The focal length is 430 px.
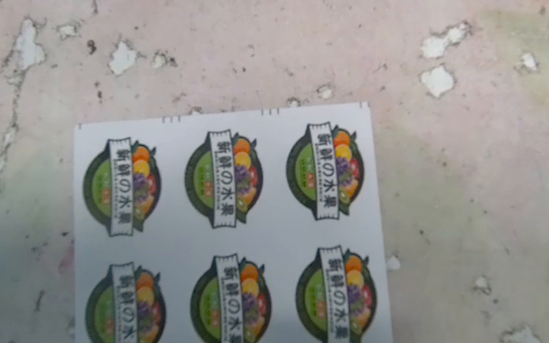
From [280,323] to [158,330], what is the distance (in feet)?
0.092

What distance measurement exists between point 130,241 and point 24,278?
0.026 m

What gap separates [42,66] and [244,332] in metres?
0.080

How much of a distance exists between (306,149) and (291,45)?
1.01 inches

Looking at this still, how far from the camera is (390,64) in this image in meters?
0.109

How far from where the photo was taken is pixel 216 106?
0.355 ft

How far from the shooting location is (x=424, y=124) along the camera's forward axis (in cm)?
10.6

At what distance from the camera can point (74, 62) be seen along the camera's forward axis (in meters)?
0.111

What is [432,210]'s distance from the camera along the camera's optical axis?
0.336ft

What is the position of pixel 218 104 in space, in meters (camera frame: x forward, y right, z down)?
(0.108, -0.014, -0.015)

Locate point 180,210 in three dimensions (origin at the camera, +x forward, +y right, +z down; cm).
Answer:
(10.4, -2.3, 0.9)

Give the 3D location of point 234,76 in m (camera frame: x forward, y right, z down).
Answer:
(0.109, -0.010, -0.022)

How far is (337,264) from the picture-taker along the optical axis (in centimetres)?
10.1

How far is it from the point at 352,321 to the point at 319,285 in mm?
11

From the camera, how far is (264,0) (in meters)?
0.113

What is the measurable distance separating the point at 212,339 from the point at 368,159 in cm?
5.4

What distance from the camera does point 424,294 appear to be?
99mm

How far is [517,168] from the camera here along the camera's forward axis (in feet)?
0.340
